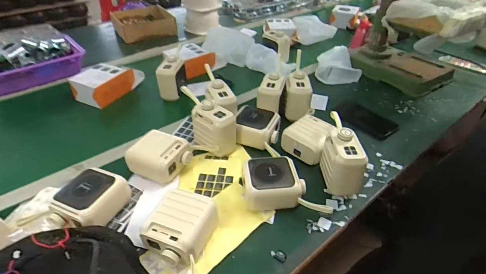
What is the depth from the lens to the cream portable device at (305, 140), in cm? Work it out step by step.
Opposite edges: (284, 128), (322, 149)
Physical size parallel to the image plane ≈ 8.8 cm
Size in pixels = √((322 − 284)² + (149 − 128)²) = 43 px
Focal length ≈ 300 px
Distance = focal length × physical size ÷ size in pixels = 300 × 8.8 ÷ 43 = 61.4 cm
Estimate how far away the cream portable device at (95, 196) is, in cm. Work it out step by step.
Opposite edges: (74, 224), (122, 176)
Physical size parallel to the image plane ≈ 10.9 cm
Size in pixels = √((122 − 74)² + (224 − 176)²) = 68 px
Distance = focal length × physical size ÷ size in pixels = 300 × 10.9 ÷ 68 = 48.1 cm
